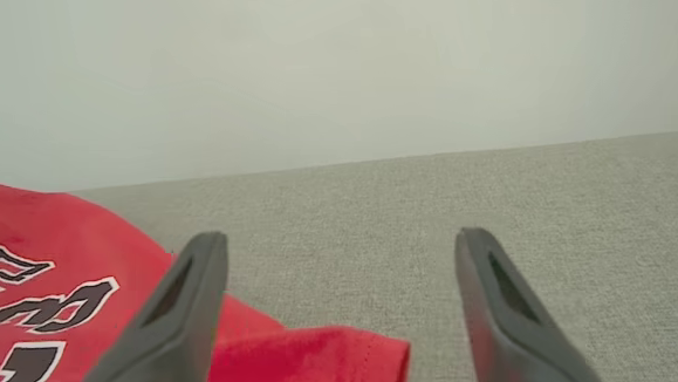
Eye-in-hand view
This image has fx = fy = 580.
> Find the distance between the spot at <344, 1> and the spot at <205, 261>. Answer in mm.
505 millimetres
> Find the distance between the spot at <25, 249> and the spot at <246, 137>. Answer in mm.
319 millimetres
> Find the distance between the spot at <538, 52> and the spot at <87, 69>. Answer in mm.
463 millimetres
